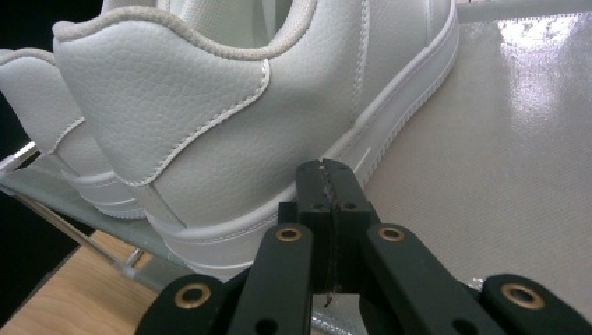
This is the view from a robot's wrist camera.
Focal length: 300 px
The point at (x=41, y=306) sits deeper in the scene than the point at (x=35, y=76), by 10.7 inches.
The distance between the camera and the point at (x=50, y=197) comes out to 8.4 inches.
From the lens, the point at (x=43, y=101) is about 5.0 inches away.
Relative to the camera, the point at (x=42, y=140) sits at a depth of 5.4 inches.
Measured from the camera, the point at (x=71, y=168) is 5.8 inches away.
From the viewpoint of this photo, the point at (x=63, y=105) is 5.0 inches away.
